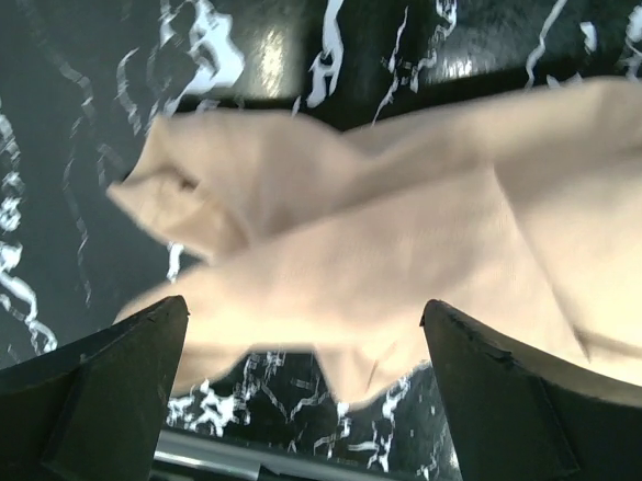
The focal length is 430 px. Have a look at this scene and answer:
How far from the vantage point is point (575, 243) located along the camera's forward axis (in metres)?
0.169

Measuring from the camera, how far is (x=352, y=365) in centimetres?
21.3

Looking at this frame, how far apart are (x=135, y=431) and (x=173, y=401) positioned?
0.250m

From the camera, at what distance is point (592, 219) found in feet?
0.545

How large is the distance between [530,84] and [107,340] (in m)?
0.198

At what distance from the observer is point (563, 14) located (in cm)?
18.1

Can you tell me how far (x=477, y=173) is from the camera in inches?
6.39

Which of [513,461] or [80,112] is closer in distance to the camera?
[513,461]

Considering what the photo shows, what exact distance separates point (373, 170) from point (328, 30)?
0.230ft

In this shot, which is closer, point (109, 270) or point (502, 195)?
point (502, 195)

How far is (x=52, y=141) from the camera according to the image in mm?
232

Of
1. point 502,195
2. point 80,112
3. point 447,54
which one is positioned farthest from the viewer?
point 80,112

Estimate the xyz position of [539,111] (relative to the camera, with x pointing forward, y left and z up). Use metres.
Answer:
(0.174, -0.088, 0.052)

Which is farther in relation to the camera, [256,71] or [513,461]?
[256,71]

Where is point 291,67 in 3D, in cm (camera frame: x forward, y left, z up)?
(20.2, 1.4, 8.1)

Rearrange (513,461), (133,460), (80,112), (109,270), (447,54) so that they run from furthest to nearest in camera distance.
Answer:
(109,270)
(80,112)
(447,54)
(133,460)
(513,461)

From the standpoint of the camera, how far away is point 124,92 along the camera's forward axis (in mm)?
215

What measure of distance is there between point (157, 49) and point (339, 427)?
0.280 m

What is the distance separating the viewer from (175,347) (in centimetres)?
13.2

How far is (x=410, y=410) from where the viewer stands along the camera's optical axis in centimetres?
30.7

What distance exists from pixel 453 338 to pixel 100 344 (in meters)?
0.088

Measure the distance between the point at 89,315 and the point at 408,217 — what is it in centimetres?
24.0

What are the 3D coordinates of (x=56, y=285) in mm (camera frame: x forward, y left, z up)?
(283, 180, -31)
